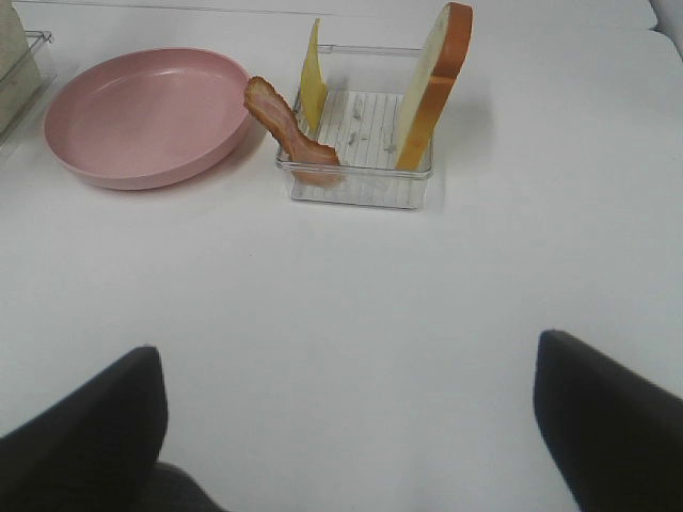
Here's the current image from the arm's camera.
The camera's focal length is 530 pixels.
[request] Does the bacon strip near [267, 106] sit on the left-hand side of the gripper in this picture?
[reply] Yep.
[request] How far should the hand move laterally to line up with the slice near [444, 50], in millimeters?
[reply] Roughly 84 mm right for the slice near [444, 50].
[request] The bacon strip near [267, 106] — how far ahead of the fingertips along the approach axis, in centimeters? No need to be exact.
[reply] 35 cm along the approach axis.
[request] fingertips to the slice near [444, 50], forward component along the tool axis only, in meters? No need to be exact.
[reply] Approximately 0.32 m.
